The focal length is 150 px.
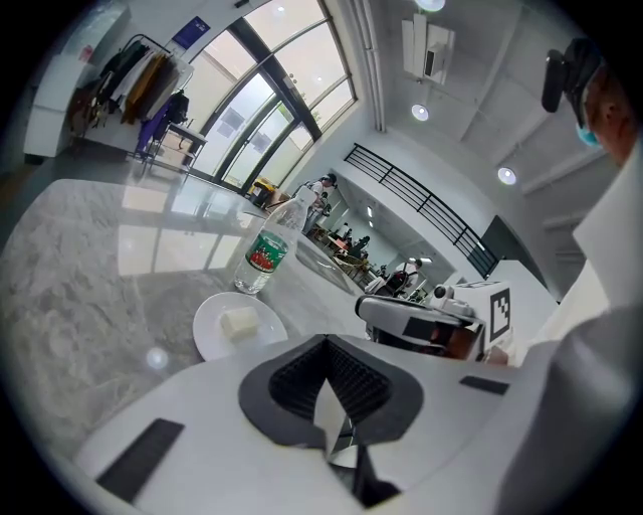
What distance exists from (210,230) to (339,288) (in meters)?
0.542

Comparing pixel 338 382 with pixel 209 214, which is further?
pixel 209 214

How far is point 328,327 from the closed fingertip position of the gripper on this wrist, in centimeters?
30.4

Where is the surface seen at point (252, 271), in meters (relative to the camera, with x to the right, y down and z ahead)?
(-0.130, 0.024, 0.261)

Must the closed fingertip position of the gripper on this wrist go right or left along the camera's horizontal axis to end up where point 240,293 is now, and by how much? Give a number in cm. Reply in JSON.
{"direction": "left", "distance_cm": 17.1}

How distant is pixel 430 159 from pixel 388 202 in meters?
2.171

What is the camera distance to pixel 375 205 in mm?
4787

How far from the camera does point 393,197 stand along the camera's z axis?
429.5 centimetres

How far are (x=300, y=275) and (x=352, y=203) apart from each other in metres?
5.513

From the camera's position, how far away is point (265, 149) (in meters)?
3.104

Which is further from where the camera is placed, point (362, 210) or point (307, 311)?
point (362, 210)

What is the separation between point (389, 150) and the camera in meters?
4.305

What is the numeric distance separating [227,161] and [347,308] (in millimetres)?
3819

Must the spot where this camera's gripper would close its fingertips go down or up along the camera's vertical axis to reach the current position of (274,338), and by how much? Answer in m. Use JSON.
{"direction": "down", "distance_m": 0.092}

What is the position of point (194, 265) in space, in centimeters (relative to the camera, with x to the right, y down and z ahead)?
(-24.7, 1.4, 23.8)

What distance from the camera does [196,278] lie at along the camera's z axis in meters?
0.222

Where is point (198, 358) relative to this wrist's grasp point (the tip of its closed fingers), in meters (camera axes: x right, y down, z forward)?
(-0.163, 0.072, 0.025)

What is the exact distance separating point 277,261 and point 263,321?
0.387 feet

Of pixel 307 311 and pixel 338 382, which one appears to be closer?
pixel 338 382

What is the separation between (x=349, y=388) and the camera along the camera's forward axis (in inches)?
2.92

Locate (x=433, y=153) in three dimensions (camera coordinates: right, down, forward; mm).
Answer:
(3609, -3438, 3752)

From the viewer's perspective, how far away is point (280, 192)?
365.6cm

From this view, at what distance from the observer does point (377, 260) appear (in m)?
5.312

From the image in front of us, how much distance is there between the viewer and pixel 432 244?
3902 millimetres

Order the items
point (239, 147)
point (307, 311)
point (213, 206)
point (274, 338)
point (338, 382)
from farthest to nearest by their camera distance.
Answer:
point (239, 147) → point (213, 206) → point (307, 311) → point (274, 338) → point (338, 382)

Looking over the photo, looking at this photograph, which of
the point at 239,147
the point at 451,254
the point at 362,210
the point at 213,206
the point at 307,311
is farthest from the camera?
the point at 362,210

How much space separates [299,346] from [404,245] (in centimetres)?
569.4
